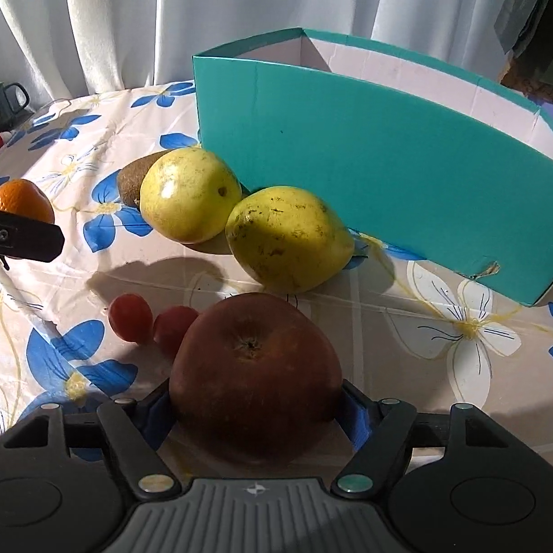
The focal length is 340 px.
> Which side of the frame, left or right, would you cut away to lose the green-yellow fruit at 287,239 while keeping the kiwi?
right
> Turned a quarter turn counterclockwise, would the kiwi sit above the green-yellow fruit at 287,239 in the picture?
no
